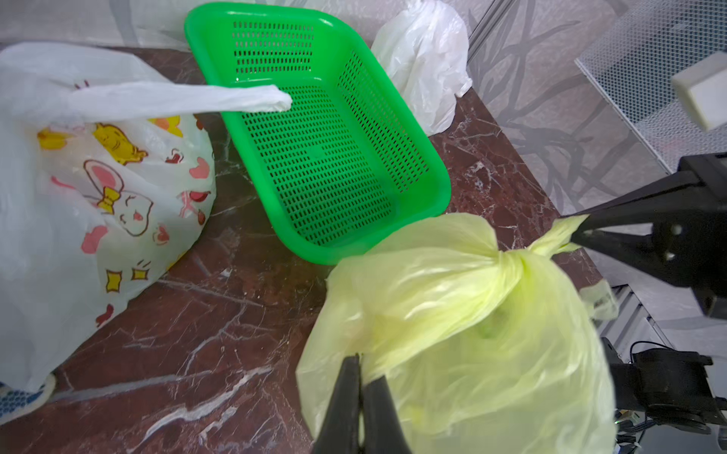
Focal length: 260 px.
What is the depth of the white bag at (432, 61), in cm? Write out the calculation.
Physical size ~ 13.5 cm
Endpoints: (395, 86), (468, 38)
Apparent size = sqrt((468 - 395)**2 + (86 - 38)**2) = 87 px
Distance from the camera = focal length * physical size / apparent size = 260 * 13.5 / 87 = 40.3 cm
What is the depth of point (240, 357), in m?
0.280
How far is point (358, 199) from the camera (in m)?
0.420
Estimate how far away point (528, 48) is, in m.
0.674
